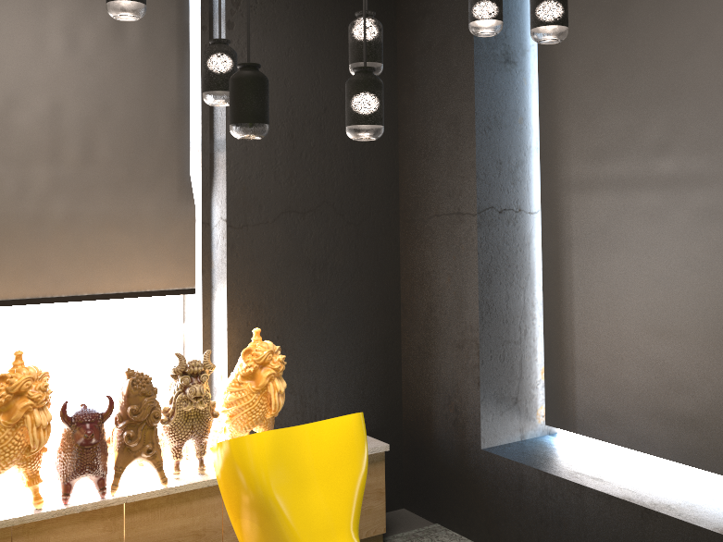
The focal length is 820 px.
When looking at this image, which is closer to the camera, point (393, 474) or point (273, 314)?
point (273, 314)

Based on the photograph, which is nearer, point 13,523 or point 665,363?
point 13,523

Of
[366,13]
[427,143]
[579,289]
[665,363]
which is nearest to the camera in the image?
[366,13]

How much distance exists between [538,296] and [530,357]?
1.08ft

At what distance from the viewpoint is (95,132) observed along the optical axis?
404cm

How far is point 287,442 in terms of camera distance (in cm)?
330

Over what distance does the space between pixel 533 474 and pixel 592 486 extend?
13.2 inches

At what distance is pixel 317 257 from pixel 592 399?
5.27 feet

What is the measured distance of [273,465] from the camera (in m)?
3.20

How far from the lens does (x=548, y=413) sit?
4528 millimetres

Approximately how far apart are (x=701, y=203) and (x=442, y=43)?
63.3 inches

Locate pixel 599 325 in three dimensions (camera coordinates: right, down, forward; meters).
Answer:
(1.19, 0.27, 4.19)

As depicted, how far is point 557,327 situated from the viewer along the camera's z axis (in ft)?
14.5

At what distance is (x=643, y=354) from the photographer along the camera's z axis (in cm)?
399

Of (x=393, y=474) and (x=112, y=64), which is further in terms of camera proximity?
(x=393, y=474)

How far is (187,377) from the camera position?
3.71m

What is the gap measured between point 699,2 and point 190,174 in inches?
104

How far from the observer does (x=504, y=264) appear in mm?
4387

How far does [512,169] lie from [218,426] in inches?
79.5

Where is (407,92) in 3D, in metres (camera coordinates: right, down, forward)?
(0.27, -1.04, 4.70)

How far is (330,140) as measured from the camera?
4.55m

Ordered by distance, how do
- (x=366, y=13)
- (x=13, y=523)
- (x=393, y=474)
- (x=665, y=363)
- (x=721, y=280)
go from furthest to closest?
(x=393, y=474)
(x=665, y=363)
(x=721, y=280)
(x=13, y=523)
(x=366, y=13)

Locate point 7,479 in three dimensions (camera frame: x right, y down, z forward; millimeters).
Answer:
(-1583, 928, 3756)
